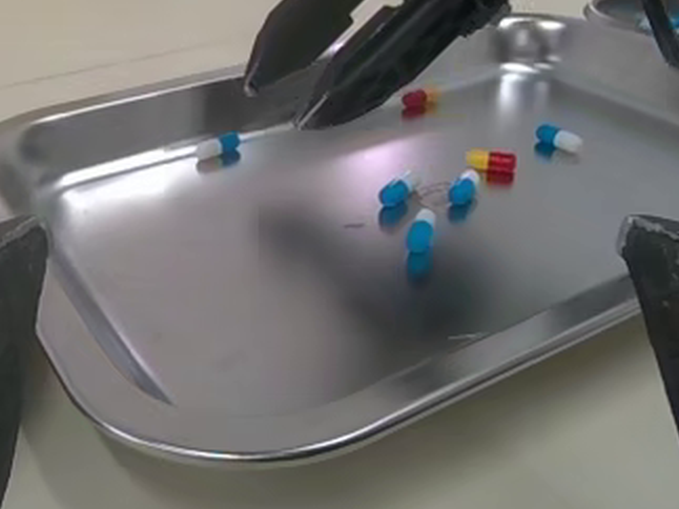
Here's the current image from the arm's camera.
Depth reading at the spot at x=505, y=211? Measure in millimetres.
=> 289 mm
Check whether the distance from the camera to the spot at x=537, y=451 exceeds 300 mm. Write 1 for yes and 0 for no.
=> 0
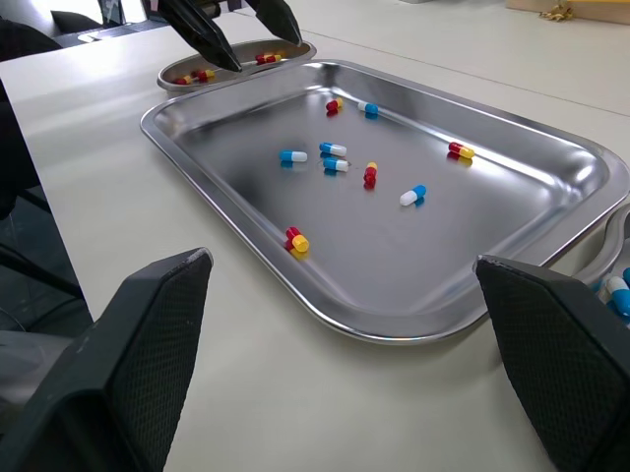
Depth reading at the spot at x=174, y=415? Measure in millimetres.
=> 75 mm
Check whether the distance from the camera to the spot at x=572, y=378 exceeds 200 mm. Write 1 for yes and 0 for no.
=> 0
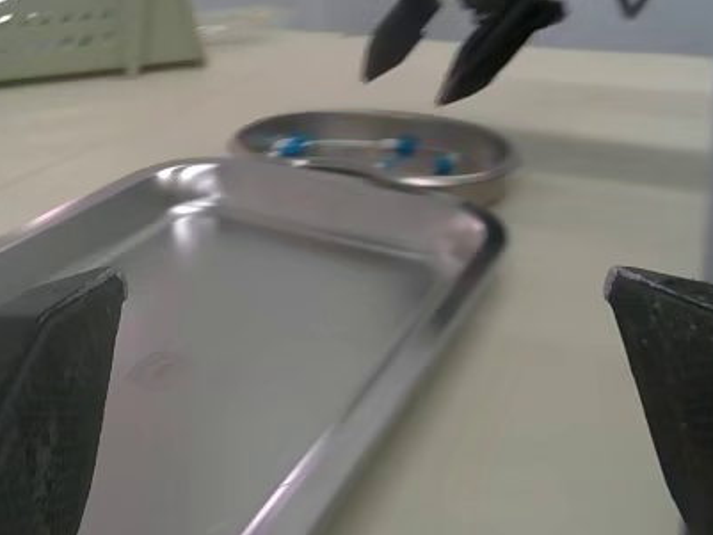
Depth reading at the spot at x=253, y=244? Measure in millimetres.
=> 345 mm
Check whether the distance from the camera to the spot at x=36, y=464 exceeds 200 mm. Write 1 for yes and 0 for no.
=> 0
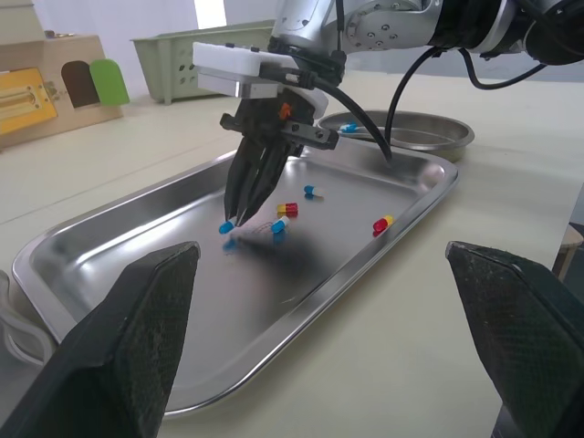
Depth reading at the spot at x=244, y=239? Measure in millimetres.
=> 273 mm
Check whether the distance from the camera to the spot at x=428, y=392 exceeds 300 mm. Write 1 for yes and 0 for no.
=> 0
